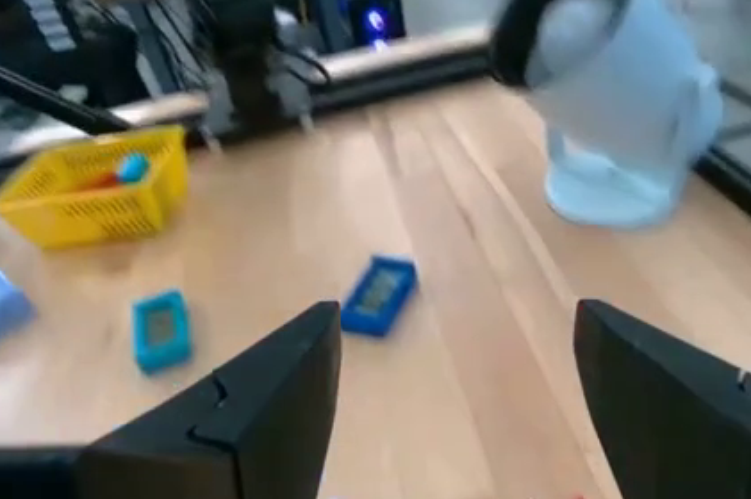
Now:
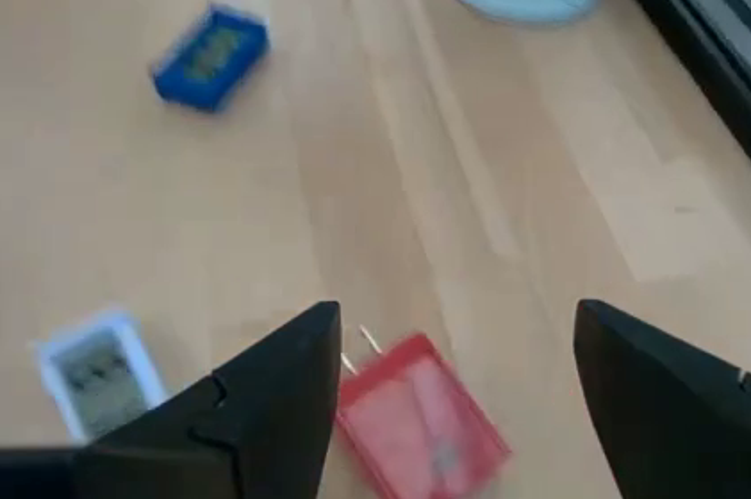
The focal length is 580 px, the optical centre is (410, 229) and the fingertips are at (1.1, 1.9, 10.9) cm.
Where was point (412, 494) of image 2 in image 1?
out of view
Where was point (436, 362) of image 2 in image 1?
out of view
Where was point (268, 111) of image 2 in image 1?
[425, 329]
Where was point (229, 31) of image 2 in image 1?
[387, 272]
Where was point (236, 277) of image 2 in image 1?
[419, 466]
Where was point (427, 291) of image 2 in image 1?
[578, 460]
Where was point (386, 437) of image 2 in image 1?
out of view
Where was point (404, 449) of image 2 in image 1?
out of view
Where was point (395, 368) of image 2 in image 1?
out of view
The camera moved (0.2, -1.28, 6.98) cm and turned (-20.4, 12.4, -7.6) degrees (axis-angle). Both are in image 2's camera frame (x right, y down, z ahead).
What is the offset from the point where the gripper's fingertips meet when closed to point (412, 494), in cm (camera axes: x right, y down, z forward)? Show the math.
Same point in image 1: out of view, so can't triangulate
Depth by eye ≈ 19.3 cm
Right of the camera = (x - centre x) × depth / focal length = (412 - 410) × 19.3 / 580 = 0.1 cm
Down from the camera = (y - centre y) × depth / focal length = (494 - 229) × 19.3 / 580 = 8.8 cm
Offset = (right, down, depth) - fingertips = (0.1, 8.8, 19.3) - (1.1, 1.9, 10.9) = (-1.0, 6.9, 8.4) cm
Between the fingers? no
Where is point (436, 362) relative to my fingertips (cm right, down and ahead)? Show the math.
Same point in image 1: out of view, so can't triangulate
Depth by eye ≈ 21.1 cm
Right of the camera = (x - centre x) × depth / focal length = (436 - 410) × 21.1 / 580 = 0.9 cm
Down from the camera = (y - centre y) × depth / focal length = (362 - 229) × 21.1 / 580 = 4.8 cm
Offset = (right, down, depth) - fingertips = (0.9, 4.8, 21.1) - (1.1, 1.9, 10.9) = (-0.2, 2.9, 10.2) cm
Between the fingers? no
